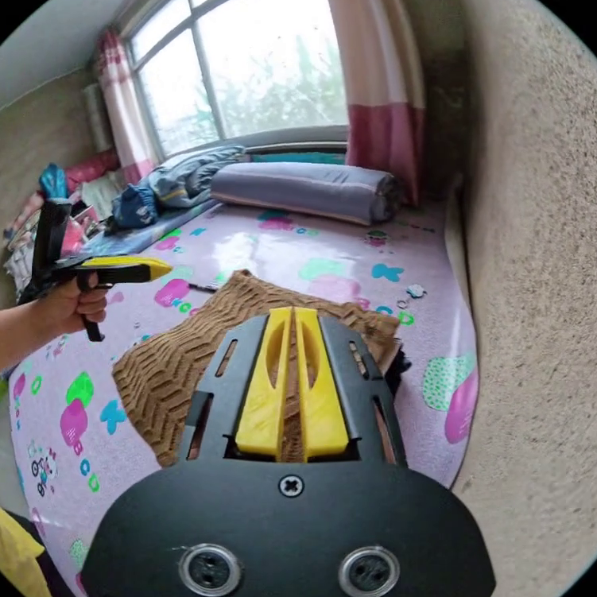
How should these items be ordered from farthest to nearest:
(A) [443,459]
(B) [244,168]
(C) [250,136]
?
(C) [250,136], (B) [244,168], (A) [443,459]

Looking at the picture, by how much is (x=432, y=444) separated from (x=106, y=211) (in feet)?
10.960

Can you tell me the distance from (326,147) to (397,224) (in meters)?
0.739

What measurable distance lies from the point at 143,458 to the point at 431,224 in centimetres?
127.2

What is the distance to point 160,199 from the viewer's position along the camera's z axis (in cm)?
122.8

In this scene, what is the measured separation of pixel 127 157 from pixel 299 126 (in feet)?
6.786

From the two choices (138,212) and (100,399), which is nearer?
(100,399)

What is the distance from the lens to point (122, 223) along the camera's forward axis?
3.917ft

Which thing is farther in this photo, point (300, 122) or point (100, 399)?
point (300, 122)

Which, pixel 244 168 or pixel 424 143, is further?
pixel 244 168

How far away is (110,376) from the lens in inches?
19.92

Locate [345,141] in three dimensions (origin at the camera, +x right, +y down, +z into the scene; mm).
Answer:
(306, -999, 1223)

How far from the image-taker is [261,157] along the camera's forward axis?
1427mm

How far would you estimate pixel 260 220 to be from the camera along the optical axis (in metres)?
1.062

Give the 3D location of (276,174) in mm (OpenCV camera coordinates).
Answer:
(-104, -605, 999)

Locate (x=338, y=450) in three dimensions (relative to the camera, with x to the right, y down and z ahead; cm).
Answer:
(1.2, 4.5, 5.8)

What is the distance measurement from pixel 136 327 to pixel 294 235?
69.6 centimetres

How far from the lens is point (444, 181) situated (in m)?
0.992

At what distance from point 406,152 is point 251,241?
795mm

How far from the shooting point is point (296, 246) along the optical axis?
844 mm

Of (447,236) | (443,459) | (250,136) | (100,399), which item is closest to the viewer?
(443,459)

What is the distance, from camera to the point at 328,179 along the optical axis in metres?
0.887

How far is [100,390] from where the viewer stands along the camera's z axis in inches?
18.43
